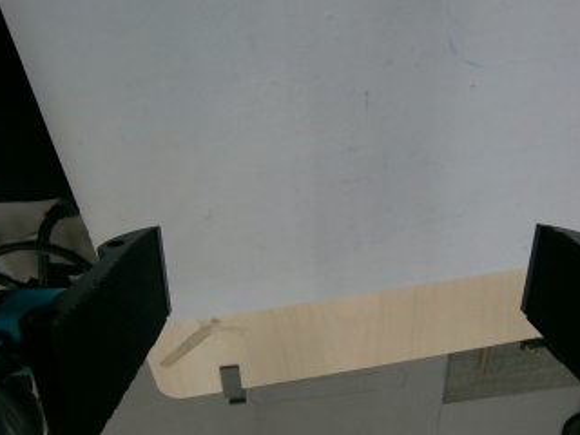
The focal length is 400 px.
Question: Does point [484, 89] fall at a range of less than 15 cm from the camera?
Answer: no

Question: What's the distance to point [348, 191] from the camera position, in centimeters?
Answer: 33.3 cm or so.

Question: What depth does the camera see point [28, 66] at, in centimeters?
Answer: 27.2 cm, roughly.

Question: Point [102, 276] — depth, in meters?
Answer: 0.073 m or so.

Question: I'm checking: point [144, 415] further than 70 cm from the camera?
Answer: yes

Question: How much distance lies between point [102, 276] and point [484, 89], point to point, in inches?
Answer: Around 12.6 in.

